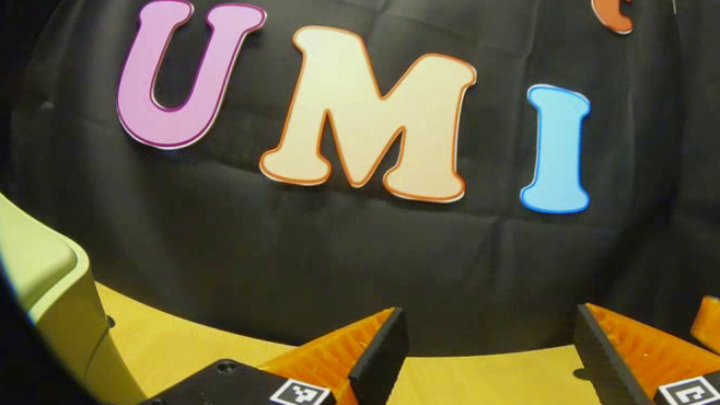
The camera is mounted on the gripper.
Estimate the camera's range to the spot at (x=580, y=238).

58.7cm.

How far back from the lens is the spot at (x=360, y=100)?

55.5cm.

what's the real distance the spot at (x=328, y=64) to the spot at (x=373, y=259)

37.4cm.

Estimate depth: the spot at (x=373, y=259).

57.6cm.

